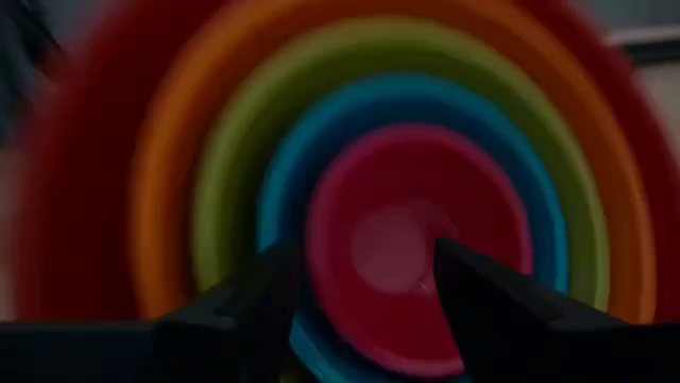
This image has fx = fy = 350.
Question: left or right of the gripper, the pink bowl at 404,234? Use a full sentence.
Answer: Compared with the jaws, the pink bowl at 404,234 is off to the right.

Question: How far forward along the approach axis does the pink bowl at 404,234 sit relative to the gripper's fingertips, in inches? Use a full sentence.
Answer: Moving straight along its axis, the tool tip reaches the level of the pink bowl at 404,234 after 3.1 in.

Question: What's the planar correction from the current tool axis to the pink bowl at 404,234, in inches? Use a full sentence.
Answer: To line the gripper up with the pink bowl at 404,234 in its own frame, it should move 1.0 in to the right and 1.3 in down.

